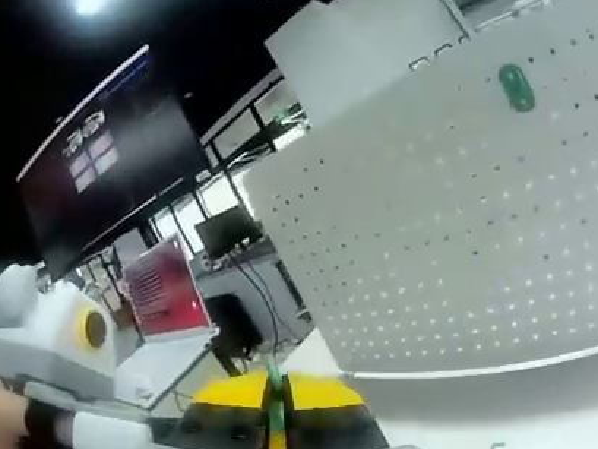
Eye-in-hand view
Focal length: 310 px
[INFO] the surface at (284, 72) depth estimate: 286.1cm
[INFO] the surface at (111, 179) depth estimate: 61.0cm
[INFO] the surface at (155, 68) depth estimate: 56.2cm
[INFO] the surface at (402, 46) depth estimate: 228.3cm
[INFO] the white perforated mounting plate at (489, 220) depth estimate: 27.0cm
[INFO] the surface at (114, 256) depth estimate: 365.6cm
